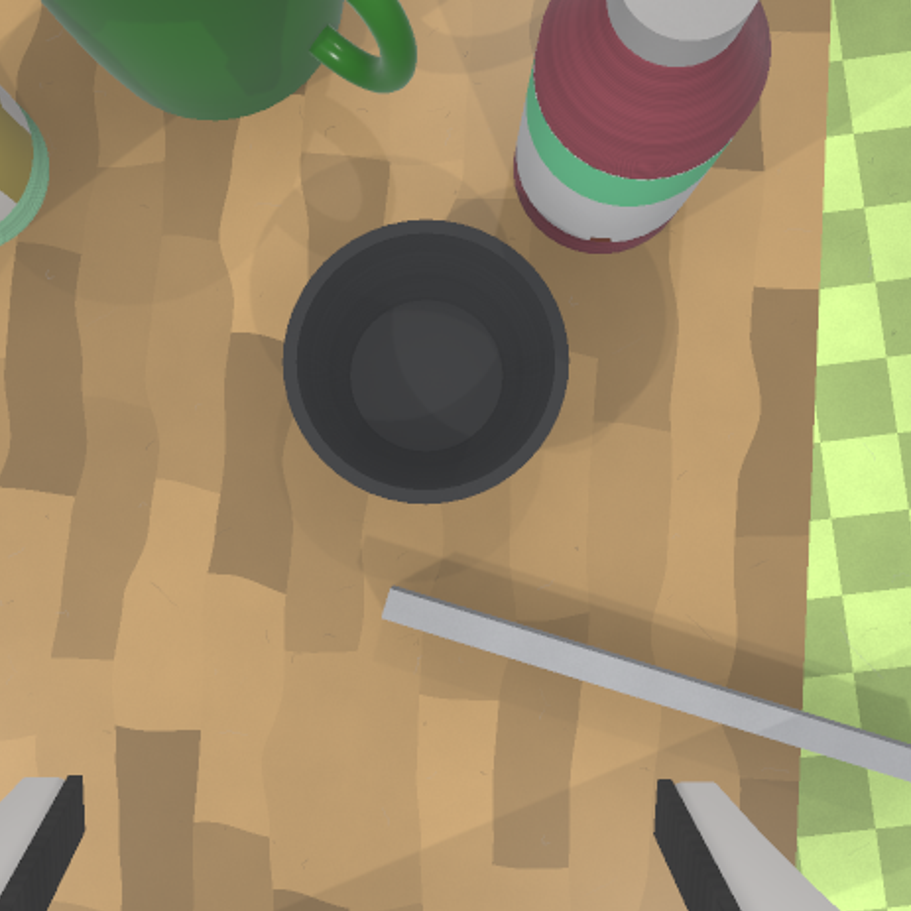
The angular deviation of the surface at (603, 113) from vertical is 30 deg.
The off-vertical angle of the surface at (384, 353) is 90 deg.
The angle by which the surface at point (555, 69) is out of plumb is 29 deg.
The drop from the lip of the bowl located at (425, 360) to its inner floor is 0.030 meters.
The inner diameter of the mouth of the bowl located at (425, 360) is 0.072 meters.
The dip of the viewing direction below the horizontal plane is 86 deg.
